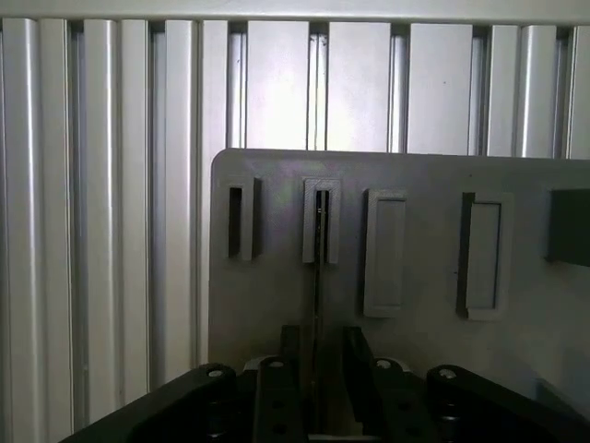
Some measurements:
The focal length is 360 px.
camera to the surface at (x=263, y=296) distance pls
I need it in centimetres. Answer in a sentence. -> From the lens, the surface at (x=263, y=296) is about 17.4 cm away.
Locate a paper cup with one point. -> I don't see the paper cup anywhere in the frame.
